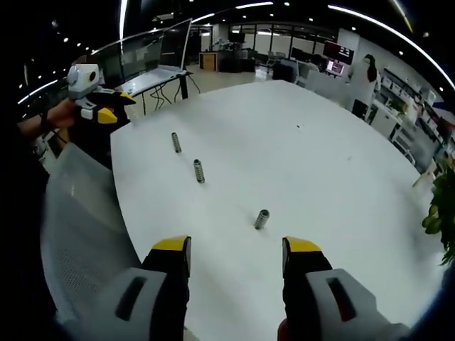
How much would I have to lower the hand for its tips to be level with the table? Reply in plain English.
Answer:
The drop is 11.9 cm.
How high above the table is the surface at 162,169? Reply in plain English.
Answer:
Its height is 0.0 cm.
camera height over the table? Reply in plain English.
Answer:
It's 25.4 cm up.
